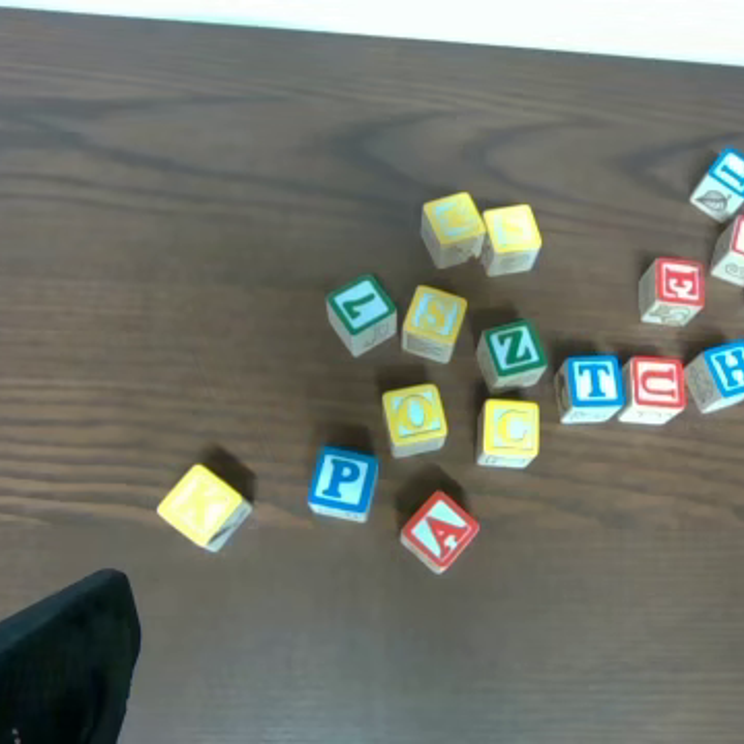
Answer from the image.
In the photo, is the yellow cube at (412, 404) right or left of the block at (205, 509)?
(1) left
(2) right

(2)

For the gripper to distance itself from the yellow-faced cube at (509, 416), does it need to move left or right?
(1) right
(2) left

(2)

